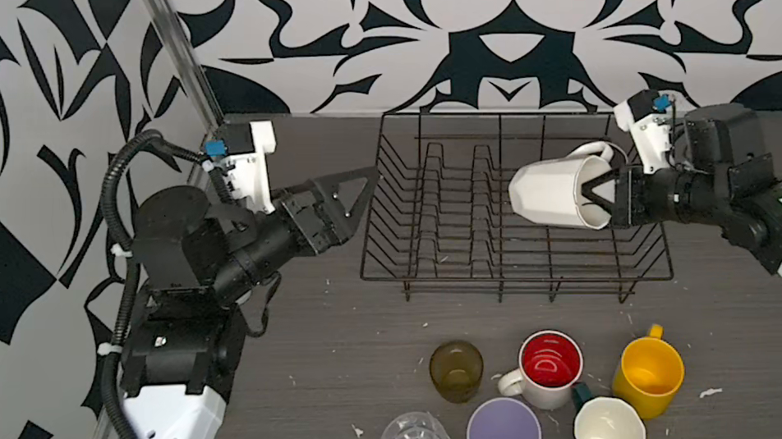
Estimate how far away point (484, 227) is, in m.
0.999
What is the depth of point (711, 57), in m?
1.180
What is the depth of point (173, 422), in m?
0.462
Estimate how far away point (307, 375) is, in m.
0.902
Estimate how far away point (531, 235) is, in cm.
104.5
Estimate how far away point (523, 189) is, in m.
0.755
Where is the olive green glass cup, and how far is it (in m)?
(456, 369), 0.892 m
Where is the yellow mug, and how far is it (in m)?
(650, 369), 0.882 m
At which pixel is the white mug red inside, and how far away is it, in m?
(551, 361), 0.897 m
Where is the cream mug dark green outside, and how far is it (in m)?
(609, 435), 0.842 m
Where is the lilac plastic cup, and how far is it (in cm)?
(504, 434), 73.3 cm
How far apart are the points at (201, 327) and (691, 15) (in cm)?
94.9
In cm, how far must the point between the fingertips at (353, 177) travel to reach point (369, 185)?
5.6
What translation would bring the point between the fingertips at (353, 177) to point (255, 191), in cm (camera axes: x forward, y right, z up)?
-7.8, -7.8, -1.4
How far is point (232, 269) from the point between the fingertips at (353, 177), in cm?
16.4
